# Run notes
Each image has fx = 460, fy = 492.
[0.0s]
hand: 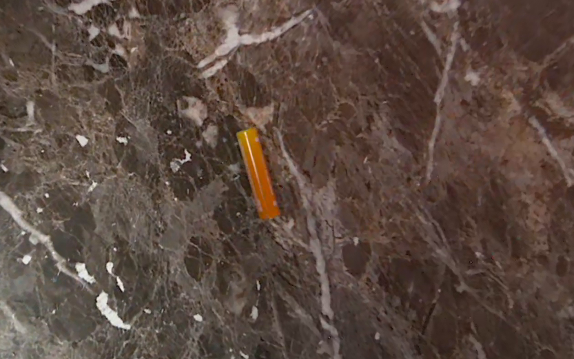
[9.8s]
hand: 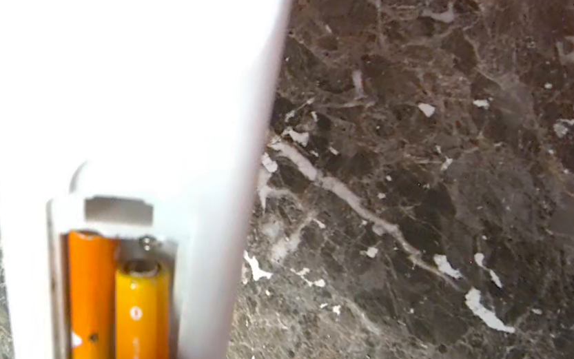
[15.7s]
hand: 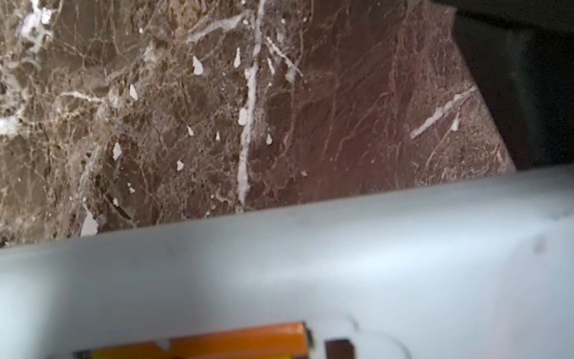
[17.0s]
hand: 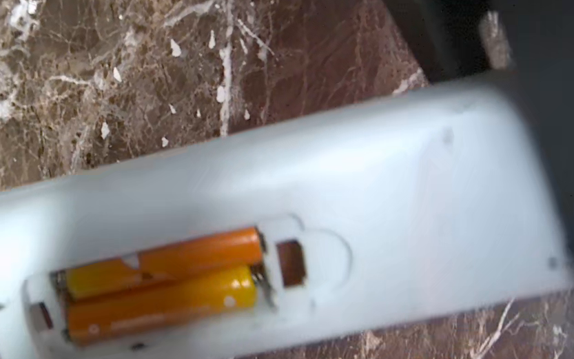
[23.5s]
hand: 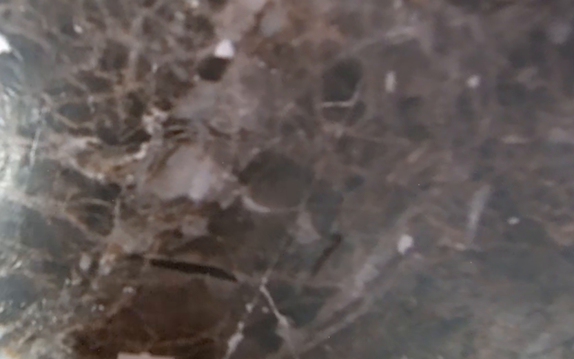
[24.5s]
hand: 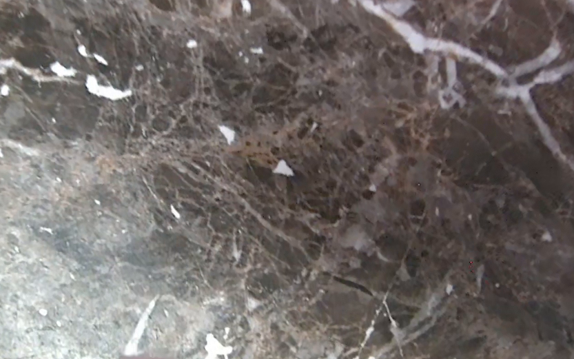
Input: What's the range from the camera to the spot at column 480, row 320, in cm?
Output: 23.7
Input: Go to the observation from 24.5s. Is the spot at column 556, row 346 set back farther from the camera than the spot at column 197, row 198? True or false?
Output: true
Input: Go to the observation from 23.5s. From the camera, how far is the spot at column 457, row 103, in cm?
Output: 8.9
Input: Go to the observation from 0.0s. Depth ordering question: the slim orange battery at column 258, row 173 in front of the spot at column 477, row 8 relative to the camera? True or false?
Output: true
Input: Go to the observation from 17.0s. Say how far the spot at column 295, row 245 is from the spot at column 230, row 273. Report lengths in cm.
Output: 1.5
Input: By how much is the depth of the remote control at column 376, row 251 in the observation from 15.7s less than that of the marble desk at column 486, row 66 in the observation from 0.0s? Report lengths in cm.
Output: 21.6
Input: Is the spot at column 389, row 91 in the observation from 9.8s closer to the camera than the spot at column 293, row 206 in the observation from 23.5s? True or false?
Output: false
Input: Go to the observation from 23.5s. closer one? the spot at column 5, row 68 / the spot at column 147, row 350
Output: spot at column 5, row 68
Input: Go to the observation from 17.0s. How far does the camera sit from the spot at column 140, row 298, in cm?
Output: 9.9
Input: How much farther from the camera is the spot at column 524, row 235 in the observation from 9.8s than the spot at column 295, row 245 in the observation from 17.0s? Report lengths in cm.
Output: 12.2
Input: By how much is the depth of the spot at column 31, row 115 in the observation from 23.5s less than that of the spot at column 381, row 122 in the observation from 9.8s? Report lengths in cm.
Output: 14.9
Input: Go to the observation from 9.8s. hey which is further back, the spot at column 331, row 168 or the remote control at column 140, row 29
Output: spot at column 331, row 168
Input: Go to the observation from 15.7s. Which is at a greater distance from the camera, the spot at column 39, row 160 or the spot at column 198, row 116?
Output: spot at column 198, row 116
